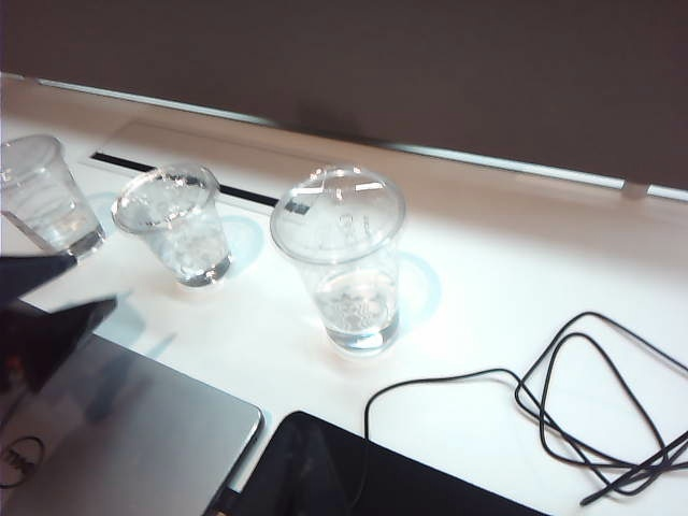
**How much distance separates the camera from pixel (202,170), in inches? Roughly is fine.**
Roughly 18 in from the viewpoint.

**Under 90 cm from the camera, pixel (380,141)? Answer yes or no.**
Yes

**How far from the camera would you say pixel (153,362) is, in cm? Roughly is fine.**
Looks like 43 cm.

